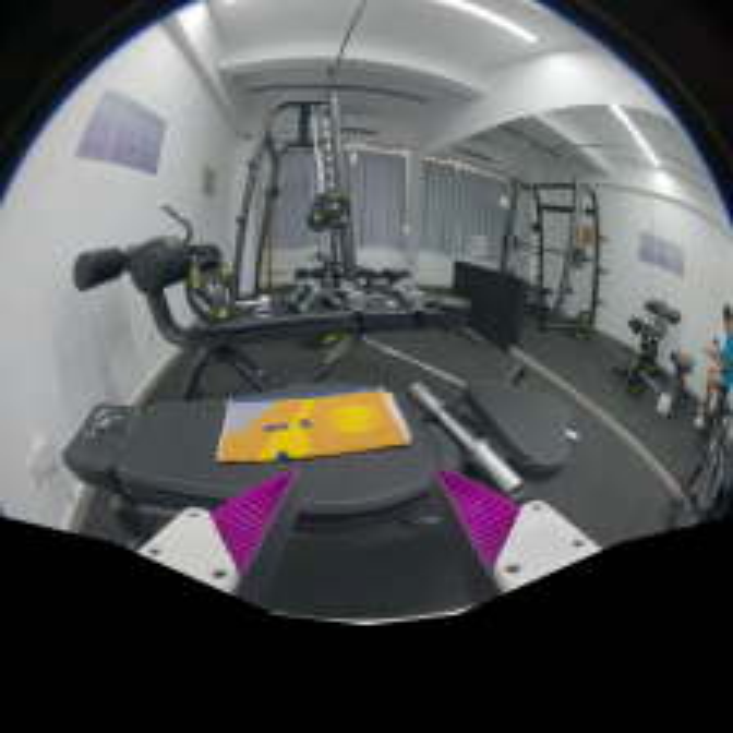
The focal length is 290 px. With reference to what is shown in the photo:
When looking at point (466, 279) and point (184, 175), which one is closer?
point (184, 175)

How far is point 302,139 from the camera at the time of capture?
2.568 meters

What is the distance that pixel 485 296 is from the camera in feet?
9.069

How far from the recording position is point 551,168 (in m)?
3.648

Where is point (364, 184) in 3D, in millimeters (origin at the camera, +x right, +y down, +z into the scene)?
(-36, -3149, 4286)

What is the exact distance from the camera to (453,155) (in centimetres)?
399.7

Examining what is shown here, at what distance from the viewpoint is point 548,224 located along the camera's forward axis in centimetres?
401.4

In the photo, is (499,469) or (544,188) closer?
(499,469)

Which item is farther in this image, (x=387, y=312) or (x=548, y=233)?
(x=548, y=233)

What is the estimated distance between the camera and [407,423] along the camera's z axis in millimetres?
593

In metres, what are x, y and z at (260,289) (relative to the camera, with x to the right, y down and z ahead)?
(-1.577, -1.122, 3.932)

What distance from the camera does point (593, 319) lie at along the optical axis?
3.223 meters

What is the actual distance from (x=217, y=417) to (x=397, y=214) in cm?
503.9

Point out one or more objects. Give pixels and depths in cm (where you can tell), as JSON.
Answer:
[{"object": "person", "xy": [728, 351]}, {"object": "orange towel", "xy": [312, 423], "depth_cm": 55.6}, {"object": "weight machine", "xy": [328, 211], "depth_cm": 203.5}]

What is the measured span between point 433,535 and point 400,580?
225 millimetres

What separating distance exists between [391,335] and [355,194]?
3.153 meters

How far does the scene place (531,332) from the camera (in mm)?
3171

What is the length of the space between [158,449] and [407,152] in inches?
216.50
